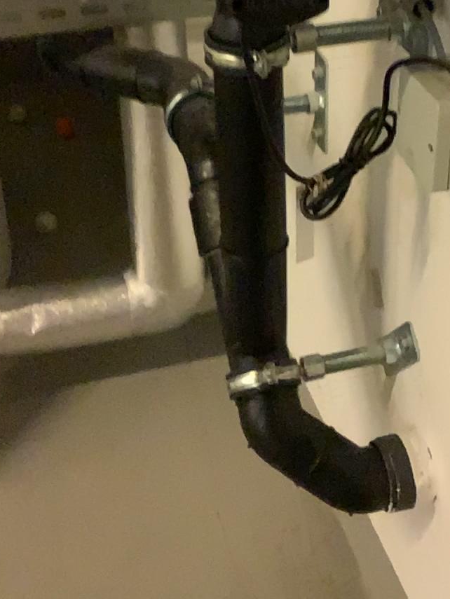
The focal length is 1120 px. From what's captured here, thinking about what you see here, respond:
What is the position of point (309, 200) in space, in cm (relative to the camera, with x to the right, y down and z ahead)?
(7, -9, 98)

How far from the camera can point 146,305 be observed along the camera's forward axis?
1.70 meters

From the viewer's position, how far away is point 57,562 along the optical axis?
1.55m

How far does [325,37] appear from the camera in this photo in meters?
1.05

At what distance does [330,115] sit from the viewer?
1083 millimetres

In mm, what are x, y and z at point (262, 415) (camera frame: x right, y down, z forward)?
(37, 112, 1111)

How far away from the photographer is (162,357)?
1.87m

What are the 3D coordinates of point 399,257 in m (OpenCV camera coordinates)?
(0.17, -0.04, 1.11)

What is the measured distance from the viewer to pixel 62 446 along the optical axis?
1723mm

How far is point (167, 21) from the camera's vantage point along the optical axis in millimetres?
1374

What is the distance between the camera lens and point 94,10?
1.35m

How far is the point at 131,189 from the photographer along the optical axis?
174 cm
